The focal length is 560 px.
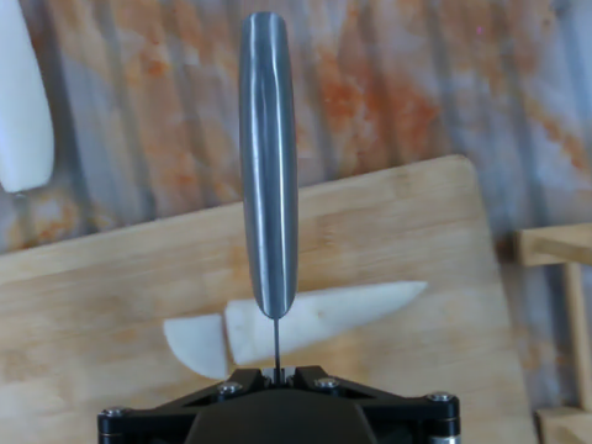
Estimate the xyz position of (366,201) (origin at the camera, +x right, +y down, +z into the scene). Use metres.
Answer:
(0.042, -0.014, 0.345)

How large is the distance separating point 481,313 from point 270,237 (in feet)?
0.76

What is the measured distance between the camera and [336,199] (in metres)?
0.35

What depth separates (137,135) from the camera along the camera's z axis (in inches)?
14.52

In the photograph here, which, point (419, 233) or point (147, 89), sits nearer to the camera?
point (419, 233)

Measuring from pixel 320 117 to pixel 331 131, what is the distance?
11 millimetres

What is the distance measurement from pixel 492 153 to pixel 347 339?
0.15 metres

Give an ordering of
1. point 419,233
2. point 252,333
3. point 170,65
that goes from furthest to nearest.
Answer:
point 170,65 > point 419,233 > point 252,333

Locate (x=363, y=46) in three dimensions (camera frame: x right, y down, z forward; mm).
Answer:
(42, -112, 363)

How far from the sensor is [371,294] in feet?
1.10

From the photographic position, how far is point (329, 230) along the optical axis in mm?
346

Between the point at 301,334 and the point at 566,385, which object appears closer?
the point at 301,334

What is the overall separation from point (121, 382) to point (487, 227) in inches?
9.47

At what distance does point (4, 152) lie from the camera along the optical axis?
346 millimetres

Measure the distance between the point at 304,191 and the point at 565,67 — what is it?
0.586 ft

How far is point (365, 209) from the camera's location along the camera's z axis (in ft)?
1.13

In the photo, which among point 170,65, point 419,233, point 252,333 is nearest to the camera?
point 252,333

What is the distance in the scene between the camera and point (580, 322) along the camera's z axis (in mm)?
348

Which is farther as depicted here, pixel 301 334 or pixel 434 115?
pixel 434 115

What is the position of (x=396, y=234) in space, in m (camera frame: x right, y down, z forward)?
(0.060, 0.006, 0.344)

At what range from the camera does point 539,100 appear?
360mm

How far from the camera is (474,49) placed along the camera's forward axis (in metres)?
0.36
